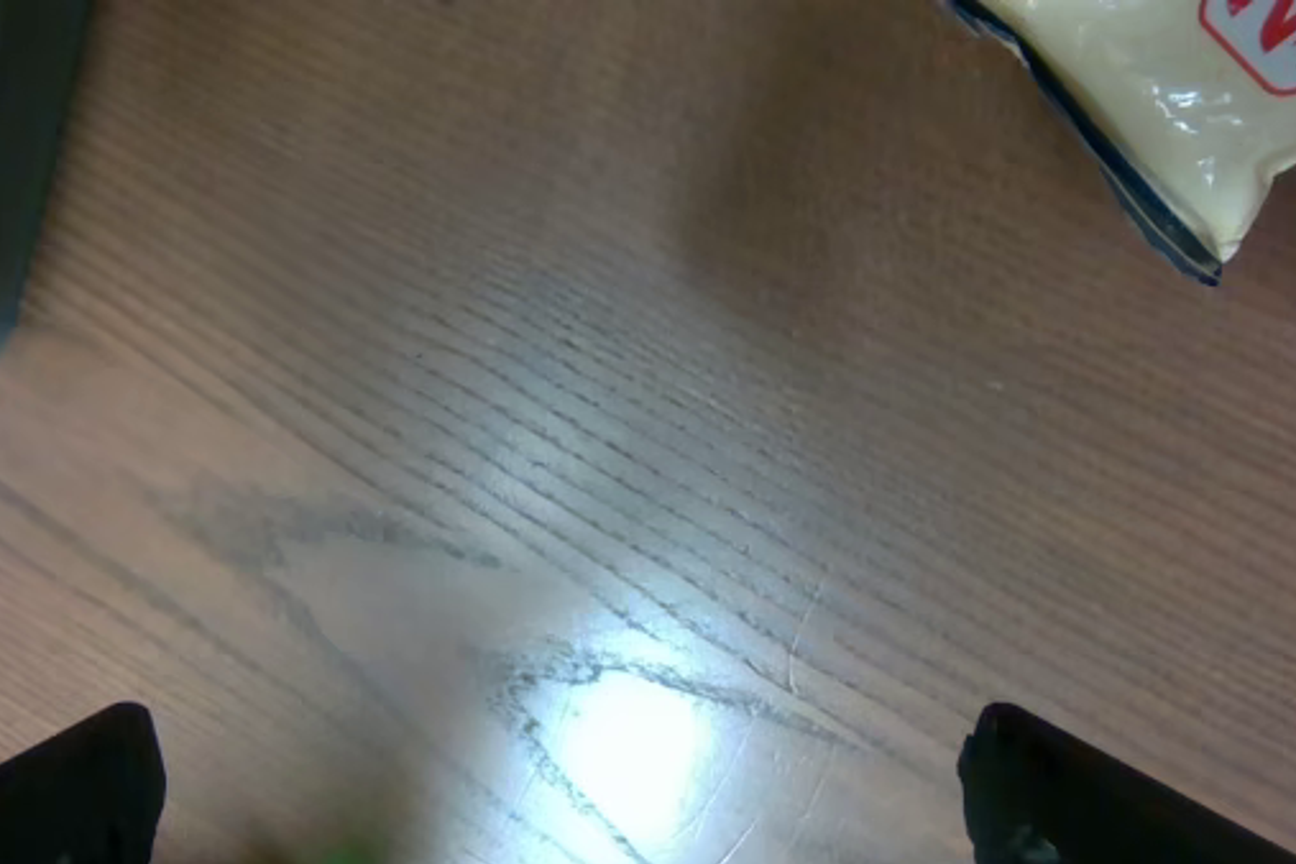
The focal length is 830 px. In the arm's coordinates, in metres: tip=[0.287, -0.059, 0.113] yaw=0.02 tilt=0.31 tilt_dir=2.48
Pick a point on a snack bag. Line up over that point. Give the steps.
Snack bag: at (1202, 88)
Going straight down, the gripper lands at: (664, 473)
Error right in the picture ~ 0.087 m
Error up in the picture ~ 0.081 m
Picture right, in the arm's axes = (cos(yaw), sin(yaw)) = (cos(0.02), sin(0.02)) = (1.000, 0.020)
Picture up, in the arm's axes = (-sin(yaw), cos(yaw)) = (-0.020, 1.000)
Move = error right * picture right + error up * picture up = 0.087 * (1.000, 0.020) + 0.081 * (-0.020, 1.000) = (0.085, 0.083) m
New position = tip + move = (0.287, -0.059) + (0.085, 0.083) = (0.372, 0.024) m
Distance to move = sqrt(0.085**2 + 0.083**2) = 0.119 m
Already lined up (within 0.02 m)? 0.119 >= 0.02, so no
